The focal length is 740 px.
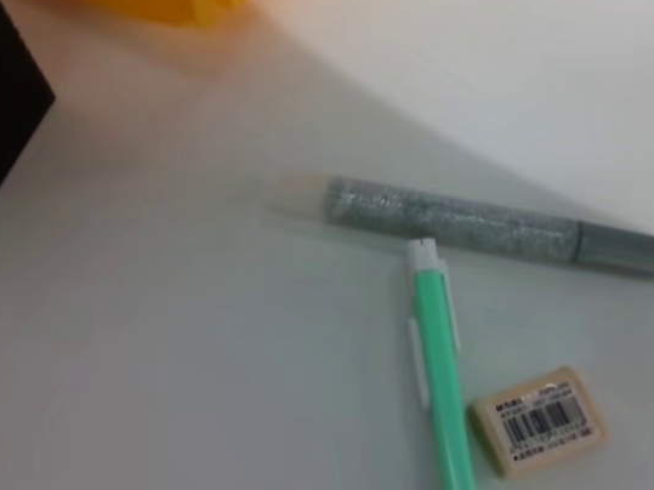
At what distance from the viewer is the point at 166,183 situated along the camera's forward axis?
0.252 m

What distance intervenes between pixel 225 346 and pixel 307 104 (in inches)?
3.66

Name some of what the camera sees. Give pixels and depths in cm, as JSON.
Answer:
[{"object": "green art knife", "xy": [444, 417], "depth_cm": 21.4}, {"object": "tan eraser", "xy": [538, 420], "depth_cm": 21.5}, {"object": "grey glitter glue stick", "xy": [456, 224], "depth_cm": 23.8}]

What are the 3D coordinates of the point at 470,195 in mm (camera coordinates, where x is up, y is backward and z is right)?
(17, -251, 48)

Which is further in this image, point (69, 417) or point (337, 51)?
point (337, 51)

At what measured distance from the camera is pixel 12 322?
0.761 ft

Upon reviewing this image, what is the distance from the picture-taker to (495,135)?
26.1 cm

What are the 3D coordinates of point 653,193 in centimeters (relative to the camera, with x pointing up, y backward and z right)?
(1.7, -25.2, 10.9)

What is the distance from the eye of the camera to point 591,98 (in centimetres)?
26.7

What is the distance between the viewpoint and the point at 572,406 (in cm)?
21.7

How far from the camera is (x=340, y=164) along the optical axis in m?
0.256

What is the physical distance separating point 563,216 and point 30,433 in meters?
0.181

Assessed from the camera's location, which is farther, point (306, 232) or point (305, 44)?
point (305, 44)

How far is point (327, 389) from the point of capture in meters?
0.224

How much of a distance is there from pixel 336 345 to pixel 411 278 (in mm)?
32

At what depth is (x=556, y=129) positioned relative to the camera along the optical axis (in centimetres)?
26.2

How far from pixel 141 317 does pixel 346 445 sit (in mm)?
76
